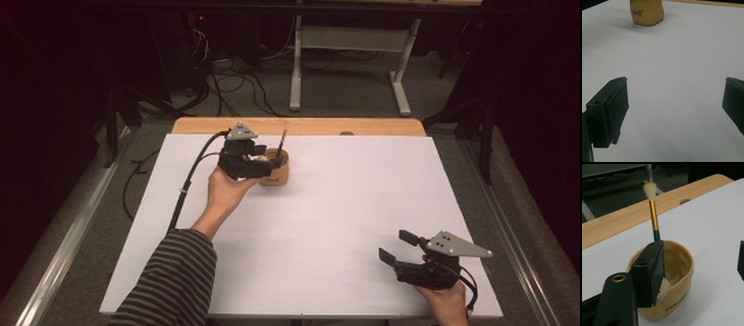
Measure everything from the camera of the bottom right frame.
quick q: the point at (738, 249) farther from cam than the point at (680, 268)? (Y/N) Y
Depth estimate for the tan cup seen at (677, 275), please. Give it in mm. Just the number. 227
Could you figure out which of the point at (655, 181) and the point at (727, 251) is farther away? point at (655, 181)
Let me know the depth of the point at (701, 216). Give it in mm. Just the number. 350
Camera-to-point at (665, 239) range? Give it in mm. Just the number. 302
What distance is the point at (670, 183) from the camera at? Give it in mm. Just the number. 1908
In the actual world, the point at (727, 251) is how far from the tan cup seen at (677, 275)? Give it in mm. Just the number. 122
